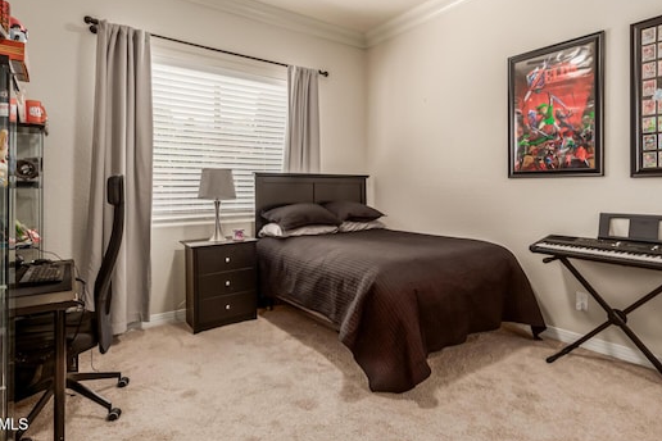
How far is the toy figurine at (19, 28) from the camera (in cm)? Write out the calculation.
Opposite edges: (16, 17), (16, 40)
Real size ≈ 11.7 cm
Apparent size = 40 − 17 = 23 px
Focal length ≈ 390 px
Depth = focal length × real size ÷ apparent size = 390 × 11.7 ÷ 23 = 198.4 cm
